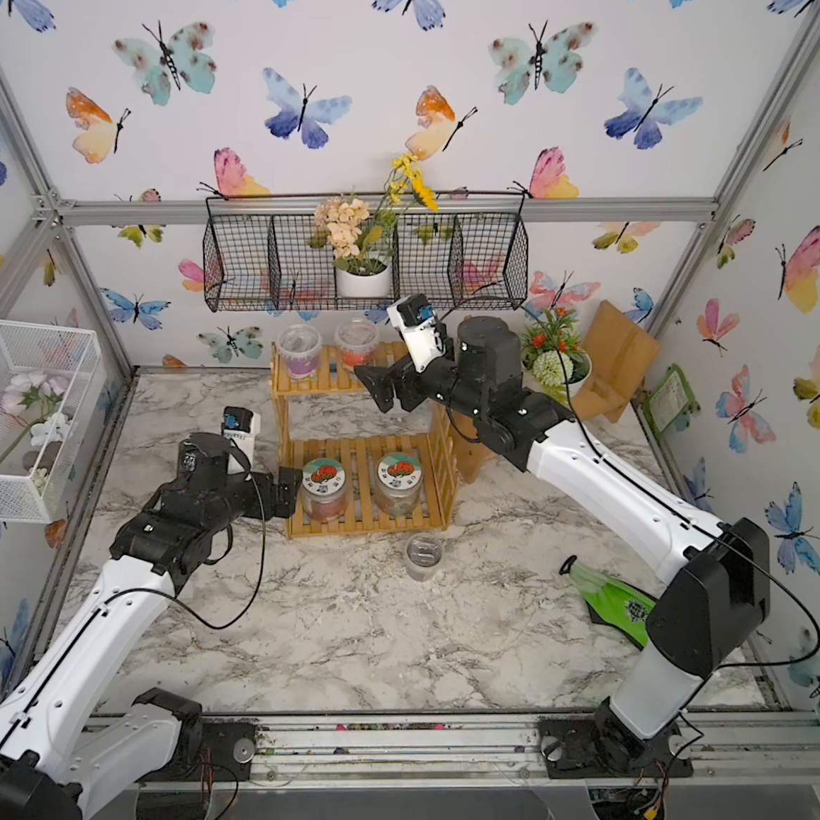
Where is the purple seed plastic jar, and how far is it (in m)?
(300, 345), 0.799 m
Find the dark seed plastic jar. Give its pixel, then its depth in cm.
(424, 552), 88.8 cm
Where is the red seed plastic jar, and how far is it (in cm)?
(355, 341), 80.2 cm
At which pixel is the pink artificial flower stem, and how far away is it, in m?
(34, 396), 0.758 m
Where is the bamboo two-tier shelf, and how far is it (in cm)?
(395, 482), 91.9 cm
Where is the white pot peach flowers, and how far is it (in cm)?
(361, 239), 87.8 cm
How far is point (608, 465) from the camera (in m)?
0.529
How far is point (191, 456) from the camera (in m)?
0.572
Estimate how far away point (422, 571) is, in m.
0.881
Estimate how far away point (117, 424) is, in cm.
119.4
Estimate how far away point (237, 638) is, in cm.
86.0
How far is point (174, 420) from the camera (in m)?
1.148
